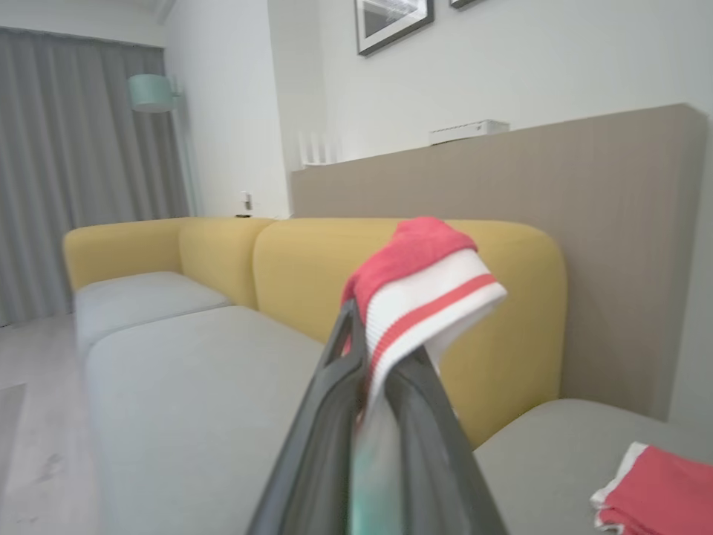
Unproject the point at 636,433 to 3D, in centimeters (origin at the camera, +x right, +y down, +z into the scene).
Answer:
(44.7, 26.5, 53.3)

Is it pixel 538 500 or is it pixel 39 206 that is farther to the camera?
pixel 39 206

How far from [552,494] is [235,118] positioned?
2249 millimetres

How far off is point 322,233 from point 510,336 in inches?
25.98

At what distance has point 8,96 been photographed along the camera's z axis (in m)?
2.516

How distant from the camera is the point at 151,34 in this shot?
294.7 centimetres

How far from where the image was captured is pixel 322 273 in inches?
42.62

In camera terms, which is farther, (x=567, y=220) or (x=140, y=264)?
(x=140, y=264)

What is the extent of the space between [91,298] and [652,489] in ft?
7.004

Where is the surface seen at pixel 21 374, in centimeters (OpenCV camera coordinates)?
(-164.8, 52.4, 177.0)

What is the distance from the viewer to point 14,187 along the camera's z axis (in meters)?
2.586

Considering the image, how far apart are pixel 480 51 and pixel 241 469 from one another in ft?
4.439

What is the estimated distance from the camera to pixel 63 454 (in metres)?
1.140

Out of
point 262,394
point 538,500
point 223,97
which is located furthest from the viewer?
point 223,97

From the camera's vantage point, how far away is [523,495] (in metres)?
0.430

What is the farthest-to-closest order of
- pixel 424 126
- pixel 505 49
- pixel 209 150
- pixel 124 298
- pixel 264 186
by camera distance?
pixel 209 150, pixel 264 186, pixel 124 298, pixel 424 126, pixel 505 49

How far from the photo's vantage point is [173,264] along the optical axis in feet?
7.957

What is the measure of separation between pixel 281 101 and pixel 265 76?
162 mm

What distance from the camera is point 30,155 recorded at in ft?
8.603

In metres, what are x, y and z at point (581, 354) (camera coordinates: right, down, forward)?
(0.525, 0.204, 0.807)

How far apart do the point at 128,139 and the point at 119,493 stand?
3163 mm

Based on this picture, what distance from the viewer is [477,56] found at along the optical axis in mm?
1215

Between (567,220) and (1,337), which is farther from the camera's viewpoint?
(1,337)
